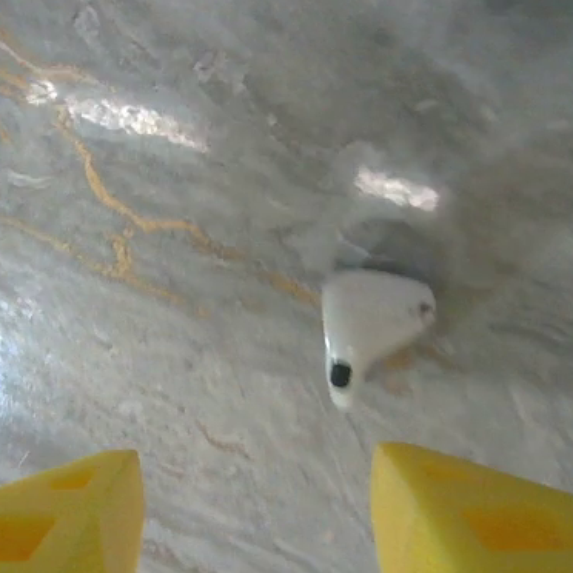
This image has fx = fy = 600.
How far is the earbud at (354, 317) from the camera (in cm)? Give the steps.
True size ≈ 1.5 cm
Edges: (323, 286), (390, 353)
Size in pixels = sqrt((390 - 323)^2 + (353 - 286)^2) = 95 px
Distance from the camera = focal length * true size / size in pixels = 600 * 1.5 / 95 = 9.5 cm
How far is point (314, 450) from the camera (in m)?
0.126
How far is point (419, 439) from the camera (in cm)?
11.5
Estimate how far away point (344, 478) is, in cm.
12.9
